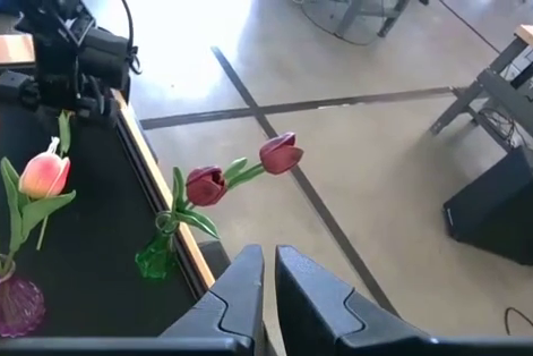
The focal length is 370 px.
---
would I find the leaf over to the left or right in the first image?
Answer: Left.
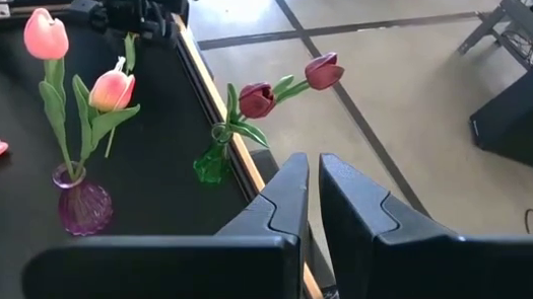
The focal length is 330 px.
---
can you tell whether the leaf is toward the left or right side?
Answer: Left.
